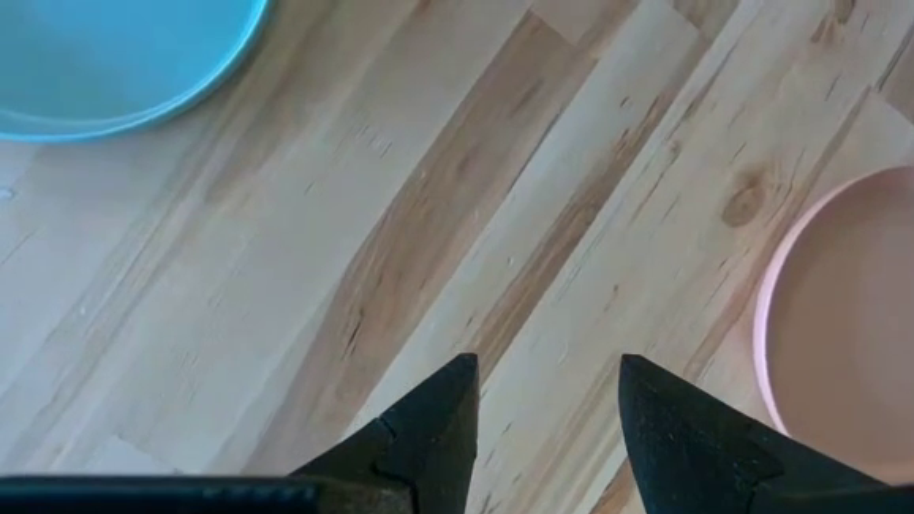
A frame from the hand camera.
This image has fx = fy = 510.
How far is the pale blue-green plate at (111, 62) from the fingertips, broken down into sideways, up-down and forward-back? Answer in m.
left: 0.184, then up: 0.073, then forward: 0.144
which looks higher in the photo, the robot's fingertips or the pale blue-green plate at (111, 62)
the pale blue-green plate at (111, 62)
